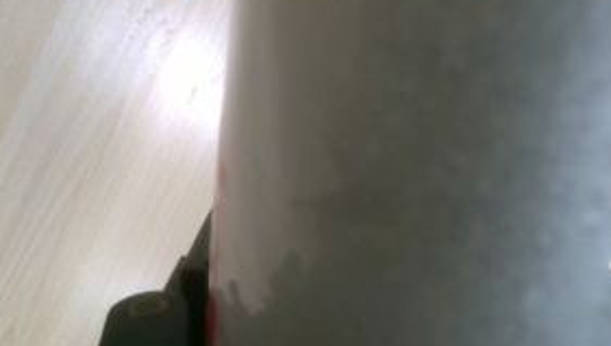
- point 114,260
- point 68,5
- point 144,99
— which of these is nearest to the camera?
point 68,5

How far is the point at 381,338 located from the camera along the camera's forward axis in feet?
0.187

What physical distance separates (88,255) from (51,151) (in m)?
0.100

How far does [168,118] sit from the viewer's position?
0.325 meters

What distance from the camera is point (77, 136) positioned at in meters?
0.247

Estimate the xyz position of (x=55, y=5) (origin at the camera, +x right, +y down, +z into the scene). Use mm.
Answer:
(-105, -70, 201)

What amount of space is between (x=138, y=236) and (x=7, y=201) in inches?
5.55

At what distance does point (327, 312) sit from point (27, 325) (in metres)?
0.288

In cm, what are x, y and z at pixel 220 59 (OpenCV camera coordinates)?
(-6.3, -8.3, 35.3)

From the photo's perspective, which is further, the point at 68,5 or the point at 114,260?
the point at 114,260

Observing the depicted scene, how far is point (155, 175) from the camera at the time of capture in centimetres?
34.2

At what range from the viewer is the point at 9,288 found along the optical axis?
251 mm

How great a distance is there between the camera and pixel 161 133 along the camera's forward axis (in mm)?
325

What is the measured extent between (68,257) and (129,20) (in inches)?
5.85

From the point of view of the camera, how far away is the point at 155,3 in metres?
0.260

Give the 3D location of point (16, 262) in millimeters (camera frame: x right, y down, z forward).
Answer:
(-153, 47, 247)

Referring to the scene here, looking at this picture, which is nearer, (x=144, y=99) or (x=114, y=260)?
(x=144, y=99)

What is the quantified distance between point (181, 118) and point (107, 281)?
0.134 m

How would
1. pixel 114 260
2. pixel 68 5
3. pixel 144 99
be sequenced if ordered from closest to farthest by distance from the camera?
pixel 68 5, pixel 144 99, pixel 114 260

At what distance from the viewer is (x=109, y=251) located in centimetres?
33.0

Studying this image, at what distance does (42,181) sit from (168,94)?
0.333 ft

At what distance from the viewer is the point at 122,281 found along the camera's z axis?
1.212 ft
